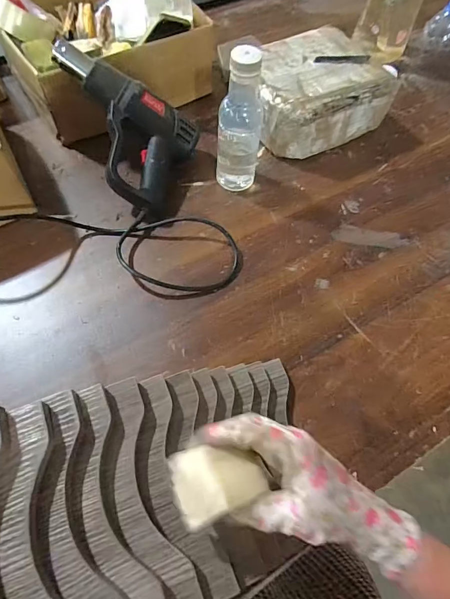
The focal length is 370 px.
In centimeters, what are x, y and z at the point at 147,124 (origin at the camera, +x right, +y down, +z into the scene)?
(-11.8, -26.8, 57.1)

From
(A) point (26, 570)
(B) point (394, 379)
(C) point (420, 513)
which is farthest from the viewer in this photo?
(C) point (420, 513)

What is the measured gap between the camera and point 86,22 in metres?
0.670

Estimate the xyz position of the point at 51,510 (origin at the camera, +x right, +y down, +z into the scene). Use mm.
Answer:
(-130, 159, 281)

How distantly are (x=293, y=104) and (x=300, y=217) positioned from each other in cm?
17.6

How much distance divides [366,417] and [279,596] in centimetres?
29.8

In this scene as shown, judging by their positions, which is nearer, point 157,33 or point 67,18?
point 157,33

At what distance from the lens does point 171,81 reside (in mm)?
674

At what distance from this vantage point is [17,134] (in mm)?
668

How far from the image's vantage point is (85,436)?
32.4cm

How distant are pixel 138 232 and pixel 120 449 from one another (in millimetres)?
343

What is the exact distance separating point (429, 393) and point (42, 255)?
579 mm

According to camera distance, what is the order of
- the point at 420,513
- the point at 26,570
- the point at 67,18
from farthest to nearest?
the point at 420,513 > the point at 67,18 > the point at 26,570

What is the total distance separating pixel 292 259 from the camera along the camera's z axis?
1.884 ft

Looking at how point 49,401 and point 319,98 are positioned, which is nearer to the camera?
point 49,401

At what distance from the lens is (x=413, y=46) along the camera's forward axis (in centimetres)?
86.7

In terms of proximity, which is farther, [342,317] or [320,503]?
[342,317]

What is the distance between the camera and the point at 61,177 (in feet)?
2.031

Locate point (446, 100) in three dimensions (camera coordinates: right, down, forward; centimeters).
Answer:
(45.5, -40.9, 76.6)

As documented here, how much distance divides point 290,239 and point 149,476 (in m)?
0.402

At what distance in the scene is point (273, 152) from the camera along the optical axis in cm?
66.3

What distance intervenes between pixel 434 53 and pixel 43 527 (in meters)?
1.109

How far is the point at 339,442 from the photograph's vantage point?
456 millimetres
